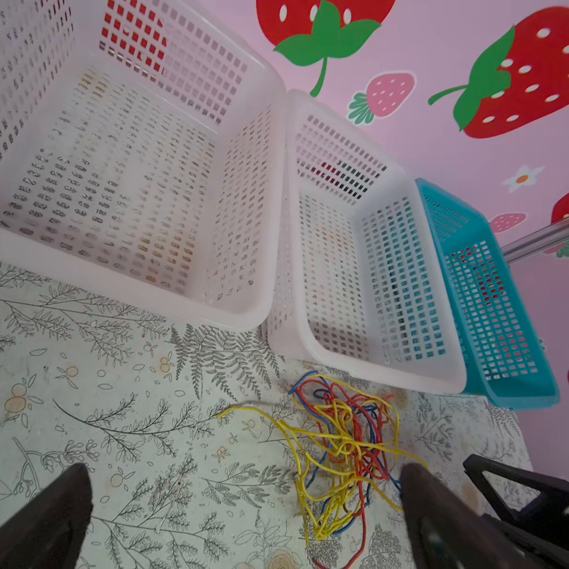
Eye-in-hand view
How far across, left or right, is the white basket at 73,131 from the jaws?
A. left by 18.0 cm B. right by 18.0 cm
A. left by 18.0 cm
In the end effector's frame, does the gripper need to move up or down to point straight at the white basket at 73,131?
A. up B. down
A. up
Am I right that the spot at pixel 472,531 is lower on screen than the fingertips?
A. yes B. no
A. yes
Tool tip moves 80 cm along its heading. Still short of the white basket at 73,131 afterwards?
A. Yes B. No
B. No
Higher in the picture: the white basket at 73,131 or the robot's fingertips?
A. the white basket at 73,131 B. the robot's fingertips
A. the white basket at 73,131
